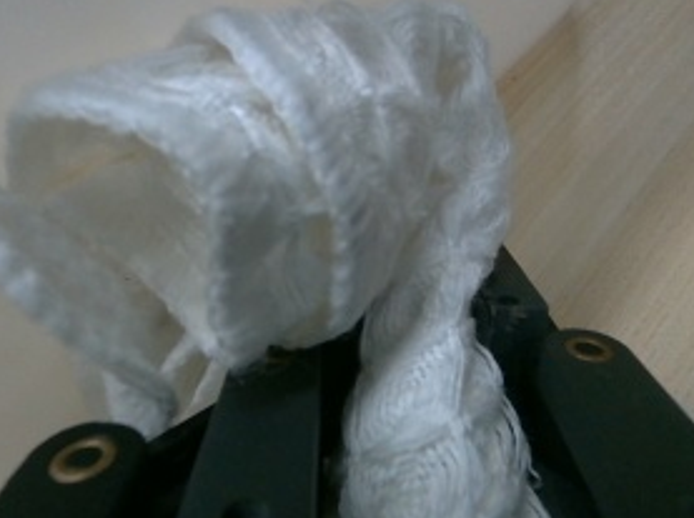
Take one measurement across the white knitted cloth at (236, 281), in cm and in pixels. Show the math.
Actual size: about 6.4 cm
Edges: (21, 305), (497, 254)
Size in pixels = sqrt((497 - 21)^2 + (305 - 254)^2) = 479 px
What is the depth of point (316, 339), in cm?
7.3
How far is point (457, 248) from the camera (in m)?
0.07
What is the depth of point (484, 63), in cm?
7.9
